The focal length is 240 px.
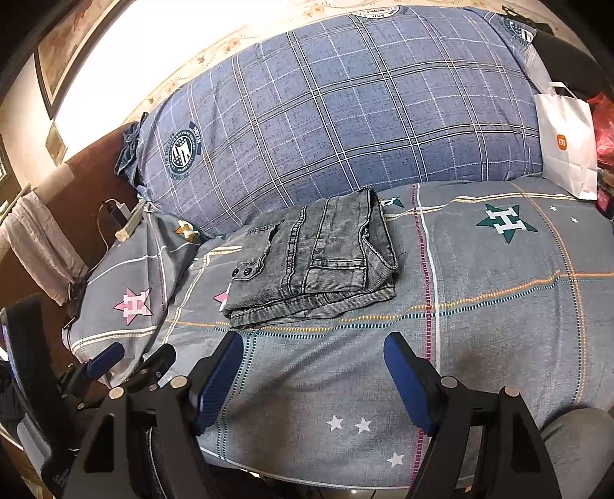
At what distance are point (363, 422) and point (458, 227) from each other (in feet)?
0.958

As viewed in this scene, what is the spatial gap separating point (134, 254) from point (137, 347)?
26.0 centimetres

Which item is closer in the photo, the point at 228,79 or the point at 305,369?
the point at 305,369

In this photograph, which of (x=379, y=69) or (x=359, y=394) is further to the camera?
(x=379, y=69)

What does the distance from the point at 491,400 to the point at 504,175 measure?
553mm

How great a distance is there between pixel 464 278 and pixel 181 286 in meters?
0.512

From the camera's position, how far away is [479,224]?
28.9cm

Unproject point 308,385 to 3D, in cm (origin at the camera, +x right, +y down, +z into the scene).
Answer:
(-0.2, 12.3, 21.7)

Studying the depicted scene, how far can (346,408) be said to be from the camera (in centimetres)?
18.7

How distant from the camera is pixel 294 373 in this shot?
0.760 ft

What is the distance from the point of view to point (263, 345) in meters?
0.273

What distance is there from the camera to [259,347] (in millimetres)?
271

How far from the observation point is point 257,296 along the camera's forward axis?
0.288 meters

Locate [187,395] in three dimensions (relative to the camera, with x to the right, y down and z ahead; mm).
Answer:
(-46, 49, 69)

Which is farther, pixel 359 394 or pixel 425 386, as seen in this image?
pixel 359 394

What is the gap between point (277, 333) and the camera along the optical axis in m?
0.281

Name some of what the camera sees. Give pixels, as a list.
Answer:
- grey-trousered knee (576, 441)
- white paper bag (568, 146)

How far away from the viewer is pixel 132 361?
32.2 centimetres
